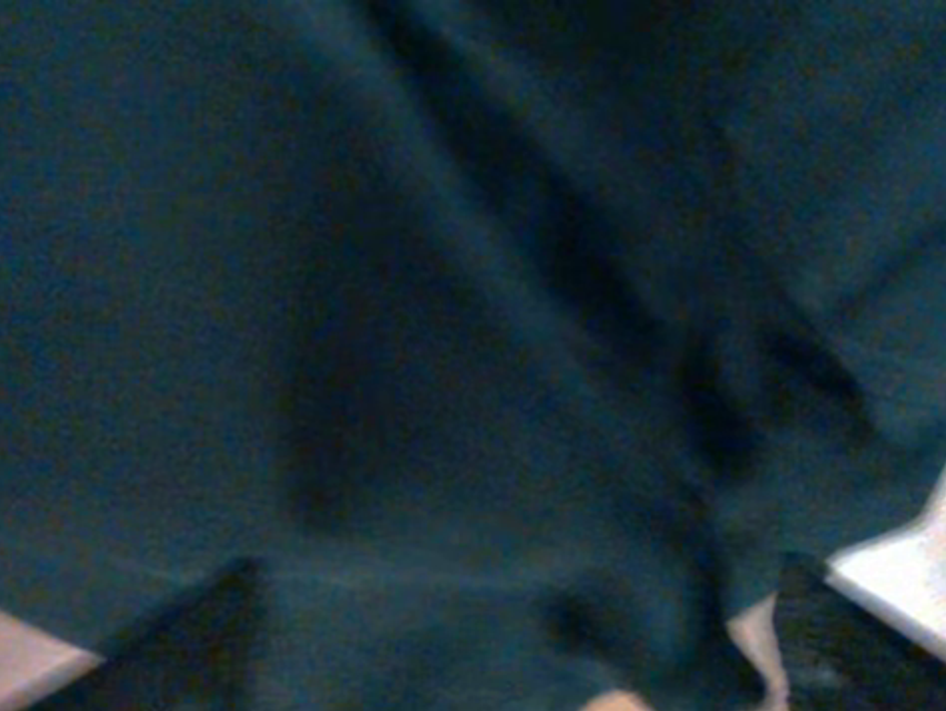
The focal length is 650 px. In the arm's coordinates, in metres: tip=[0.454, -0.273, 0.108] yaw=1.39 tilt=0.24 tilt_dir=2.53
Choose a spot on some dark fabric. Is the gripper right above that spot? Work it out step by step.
Dark fabric: at (503, 308)
Going straight down, the gripper lands at: (487, 391)
Gap right in the image ≈ 0.004 m
Gap up in the image ≈ 0.026 m
Image right, in the arm's axes = (cos(yaw), sin(yaw)) = (cos(1.39), sin(1.39)) = (0.180, 0.984)
Image up, in the arm's axes = (-sin(yaw), cos(yaw)) = (-0.984, 0.180)
Move = gap right · image right + gap up · image up = 0.004 · (0.180, 0.984) + 0.026 · (-0.984, 0.180) = (-0.025, 0.009) m
Target = tip + move = (0.454, -0.273) + (-0.025, 0.009) = (0.429, -0.264) m
Length of the move = √((-0.025)² + 0.009²) = 0.027 m
Lined up (within 0.02 m)? 0.027 ≥ 0.02, so no
